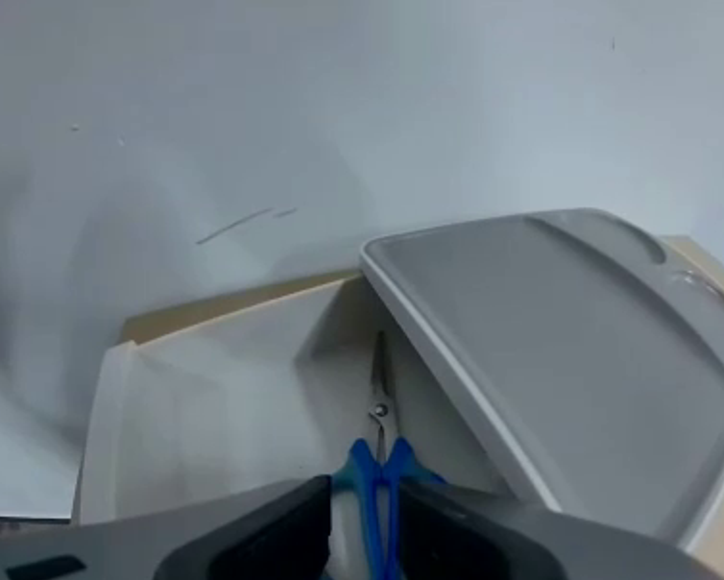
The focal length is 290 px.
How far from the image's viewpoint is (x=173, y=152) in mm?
199

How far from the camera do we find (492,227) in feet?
0.634

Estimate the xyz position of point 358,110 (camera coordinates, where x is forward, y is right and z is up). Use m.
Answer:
(0.220, -0.004, 0.144)

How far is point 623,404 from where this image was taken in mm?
84

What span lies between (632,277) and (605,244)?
1.57 inches

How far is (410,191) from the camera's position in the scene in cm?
27.1

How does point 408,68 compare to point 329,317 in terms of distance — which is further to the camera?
point 408,68

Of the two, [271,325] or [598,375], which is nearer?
[598,375]

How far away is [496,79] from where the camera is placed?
223 mm

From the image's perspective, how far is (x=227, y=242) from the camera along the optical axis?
25.4 cm

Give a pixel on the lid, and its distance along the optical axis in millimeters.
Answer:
(582, 354), 105 millimeters

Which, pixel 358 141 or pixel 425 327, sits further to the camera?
pixel 358 141

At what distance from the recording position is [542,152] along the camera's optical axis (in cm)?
27.5

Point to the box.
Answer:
(194, 402)

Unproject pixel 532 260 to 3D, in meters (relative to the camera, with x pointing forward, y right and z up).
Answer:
(0.162, 0.103, 0.020)

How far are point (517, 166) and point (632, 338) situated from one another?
0.231m

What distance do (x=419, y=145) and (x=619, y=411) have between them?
0.244 metres

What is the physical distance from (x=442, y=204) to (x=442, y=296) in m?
0.183

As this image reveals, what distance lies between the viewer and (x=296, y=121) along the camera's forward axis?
0.213m
